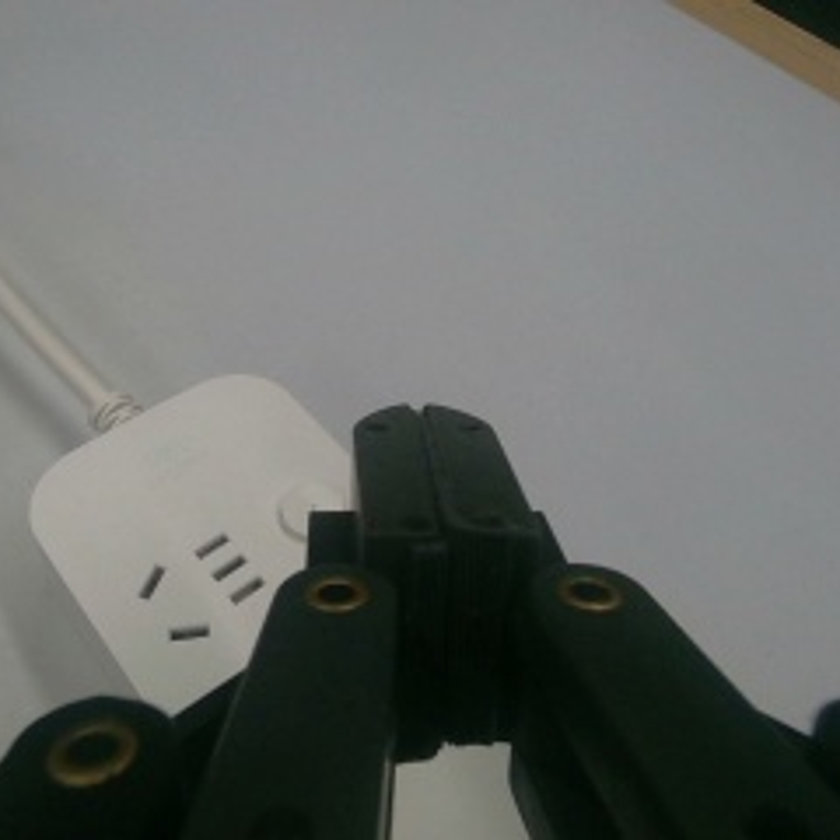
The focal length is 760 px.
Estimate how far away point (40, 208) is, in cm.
27.0
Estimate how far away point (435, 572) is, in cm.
7.6
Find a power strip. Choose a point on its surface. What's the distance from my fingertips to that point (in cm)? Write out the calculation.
Where the fingertips would meet: at (394, 478), depth ~ 11.2 cm
Power strip: at (173, 505), depth ~ 16.5 cm
Forward = object depth - fingertip depth = 16.5 - 11.2 = 5.3 cm
Right of the fingertips ~ -4.4 cm
Down from the fingertips ~ 1.0 cm
Distance = sqrt(forward**2 + right**2 + down**2) = sqrt(5.3**2 + (-4.4)**2 + 1.0**2) = 7.0 cm
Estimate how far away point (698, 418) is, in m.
0.235
